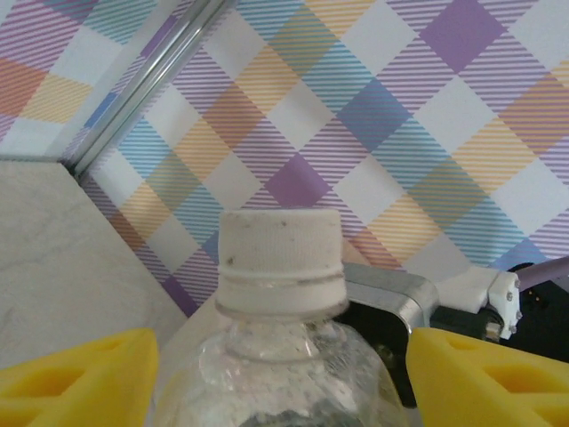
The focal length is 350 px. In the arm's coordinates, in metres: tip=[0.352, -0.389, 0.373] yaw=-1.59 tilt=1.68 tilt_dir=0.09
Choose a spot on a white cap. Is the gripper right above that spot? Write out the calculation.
White cap: at (280, 245)
Where the gripper would land: (282, 346)
Error right in the image ≈ -0.019 m
Error up in the image ≈ 0.004 m
Image right, in the arm's axes = (cos(yaw), sin(yaw)) = (cos(-1.59), sin(-1.59)) = (-0.019, -1.000)
Image up, in the arm's axes = (-sin(yaw), cos(yaw)) = (1.000, -0.019)
Move = error right × image right + error up × image up = -0.019 × (-0.019, -1.000) + 0.004 × (1.000, -0.019) = (0.004, 0.019) m
Target = tip + move = (0.352, -0.389) + (0.004, 0.019) = (0.356, -0.370) m
Length of the move = √(0.004² + 0.019²) = 0.019 m
Lined up (within 0.02 m)? 0.019 < 0.02, so yes
